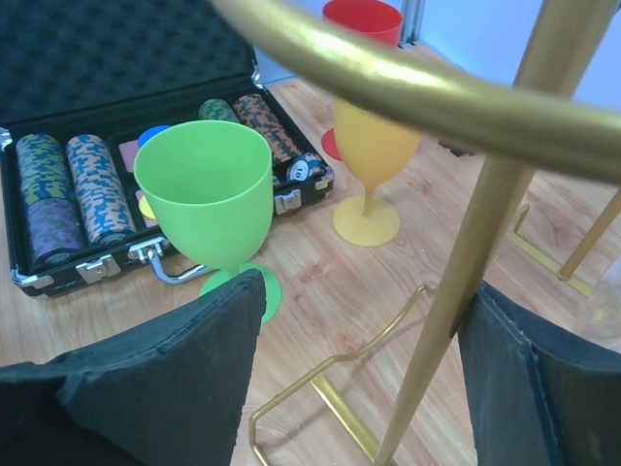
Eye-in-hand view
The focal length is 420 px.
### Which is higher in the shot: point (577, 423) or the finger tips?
the finger tips

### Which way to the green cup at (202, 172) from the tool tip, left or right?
left

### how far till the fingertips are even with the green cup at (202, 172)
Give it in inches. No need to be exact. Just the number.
6

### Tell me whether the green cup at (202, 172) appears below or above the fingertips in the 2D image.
above

